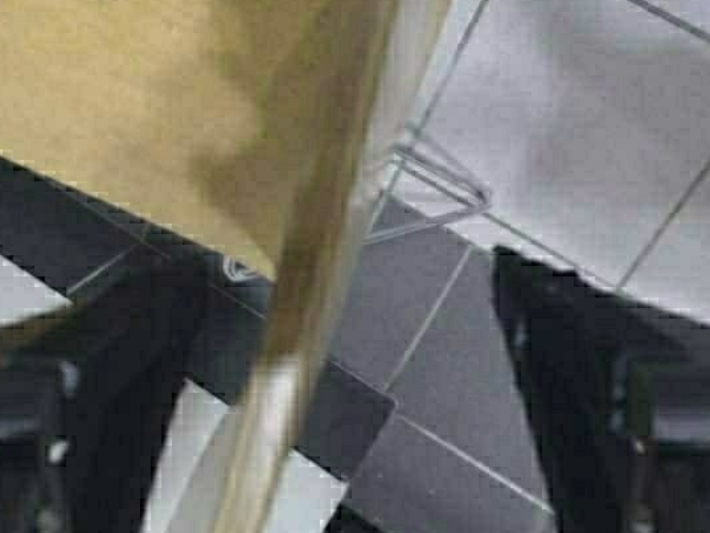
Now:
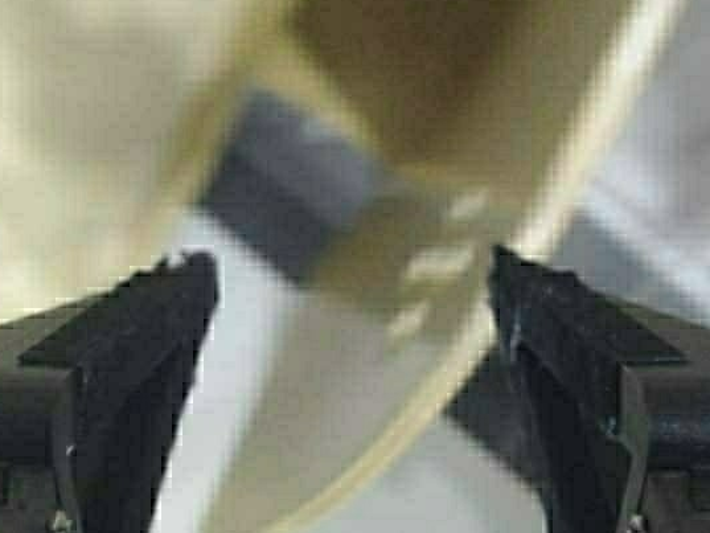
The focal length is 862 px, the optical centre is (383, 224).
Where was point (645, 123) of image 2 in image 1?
[484, 106]
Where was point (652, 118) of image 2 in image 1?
[489, 99]
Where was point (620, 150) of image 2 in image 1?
[466, 139]
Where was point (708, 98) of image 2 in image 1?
[538, 66]
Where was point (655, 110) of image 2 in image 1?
[490, 90]
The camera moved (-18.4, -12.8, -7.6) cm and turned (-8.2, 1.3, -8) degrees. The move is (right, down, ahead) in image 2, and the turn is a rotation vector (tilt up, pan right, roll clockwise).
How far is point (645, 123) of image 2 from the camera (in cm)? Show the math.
Same point in image 1: (484, 106)
Lens distortion: small
Corrected for the turn = (484, 106) rotated by (8.2, -1.3, 8) degrees = (492, -8)
Parallax in x = 492 − 645 = -153 px
Pixels from centre = 492 − 383 = 109 px
Depth = (focal length × move right − pixels from centre × move ahead) / parallax = (862 × (-18.4) − 109 × (-7.6)) / (-153) = (-15860.8 − (-828.4)) / (-153) = -15032.4 / (-153) = 98.3 cm
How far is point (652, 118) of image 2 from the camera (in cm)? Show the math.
Same point in image 1: (489, 99)
Lens distortion: small
Corrected for the turn = (489, 99) rotated by (8.2, -1.3, 8) degrees = (498, -14)
Parallax in x = 498 − 652 = -154 px
Pixels from centre = 498 − 383 = 115 px
Depth = (focal length × move right − pixels from centre × move ahead) / parallax = (862 × (-18.4) − 115 × (-7.6)) / (-154) = (-15860.8 − (-874)) / (-154) = -14986.8 / (-154) = 97.3 cm
